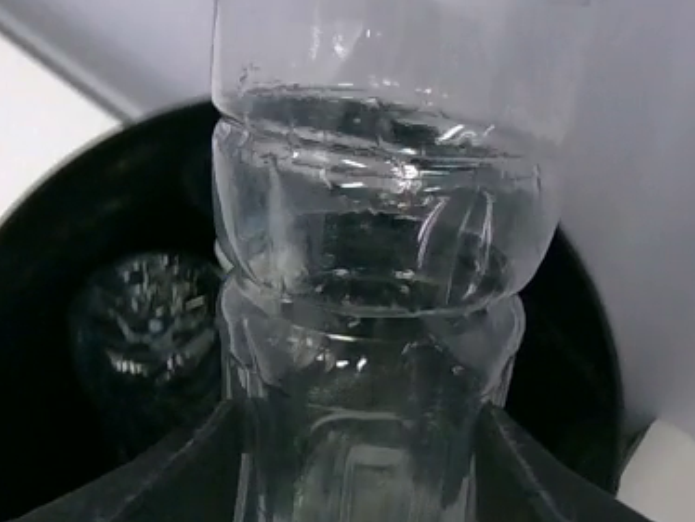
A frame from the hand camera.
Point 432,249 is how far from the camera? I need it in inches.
around 5.7 in
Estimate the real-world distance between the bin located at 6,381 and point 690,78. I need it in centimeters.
around 24.2 cm
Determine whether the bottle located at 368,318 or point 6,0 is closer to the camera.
the bottle located at 368,318
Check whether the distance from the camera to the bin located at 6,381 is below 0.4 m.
yes
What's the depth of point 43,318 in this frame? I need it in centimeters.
around 22.5 cm
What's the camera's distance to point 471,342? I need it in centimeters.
around 14.6 cm
